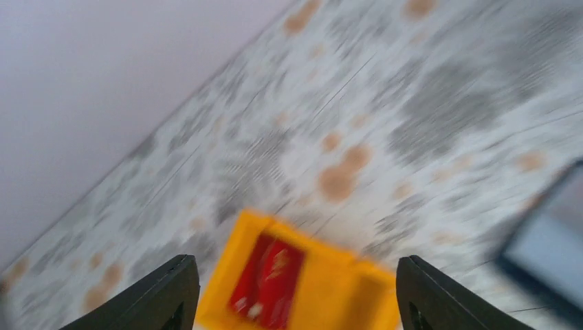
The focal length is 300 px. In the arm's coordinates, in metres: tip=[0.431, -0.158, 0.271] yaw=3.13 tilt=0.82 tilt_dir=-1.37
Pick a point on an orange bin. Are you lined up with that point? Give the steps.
Orange bin: at (345, 298)
Spot straight below the gripper: (350, 274)
Offset right in the image ≈ -0.008 m
Offset up in the image ≈ -0.025 m
Image right, in the arm's axes = (cos(yaw), sin(yaw)) = (cos(3.13), sin(3.13)) = (-1.000, 0.012)
Image up, in the arm's axes = (-sin(yaw), cos(yaw)) = (-0.012, -1.000)
Move = offset right × image right + offset up × image up = -0.008 × (-1.000, 0.012) + (-0.025) × (-0.012, -1.000) = (0.008, 0.025) m
Target = tip + move = (0.431, -0.158) + (0.008, 0.025) = (0.439, -0.133) m
Distance to move = √(0.008² + 0.025²) = 0.026 m
Lined up (within 0.02 m)? 0.026 ≥ 0.02, so no
